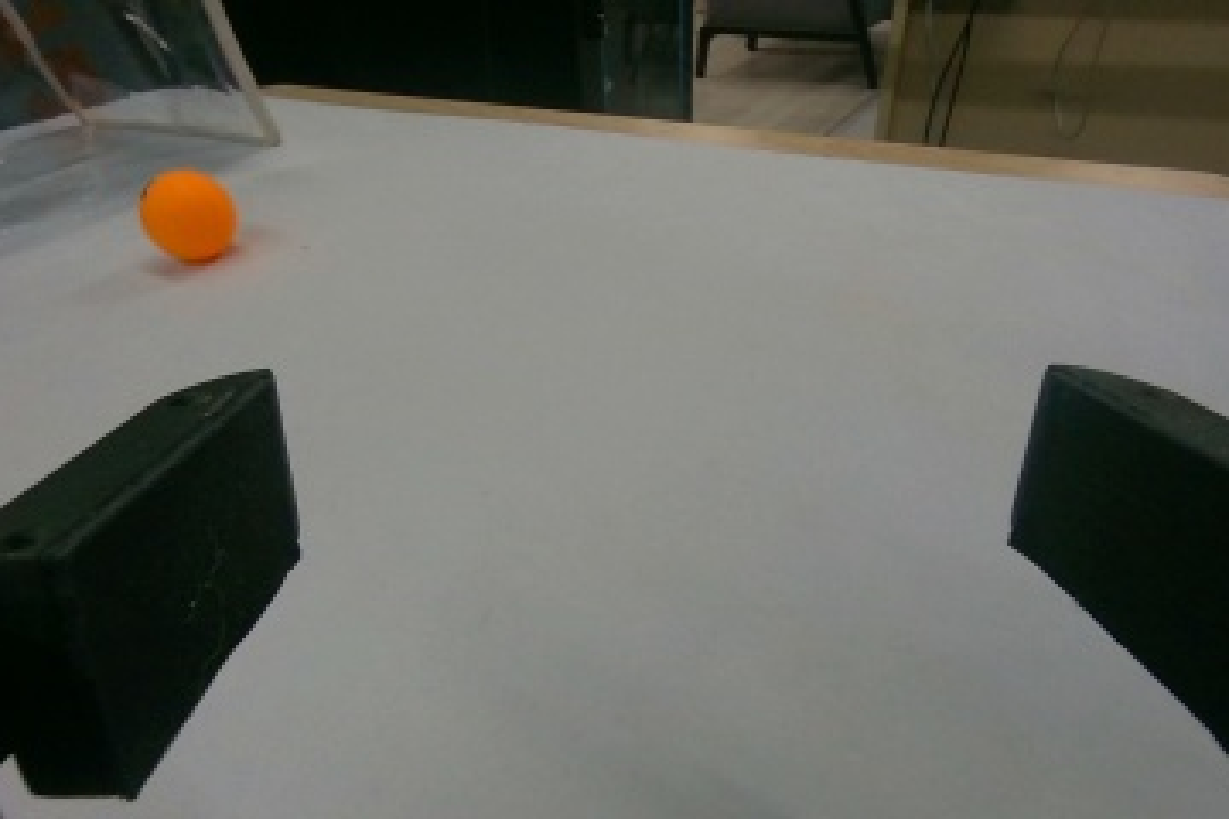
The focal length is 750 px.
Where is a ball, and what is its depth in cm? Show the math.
Location: (189, 216)
Opposite edges: (187, 168), (187, 264)
Size in the image = 264 - 168 = 96 px
Physical size ≈ 4.4 cm
Distance from the camera = focal length * physical size / size in the image = 750 * 4.4 / 96 = 34.4 cm
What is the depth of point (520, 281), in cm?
30.9
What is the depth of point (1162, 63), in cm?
118.0
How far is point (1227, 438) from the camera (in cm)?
7.0
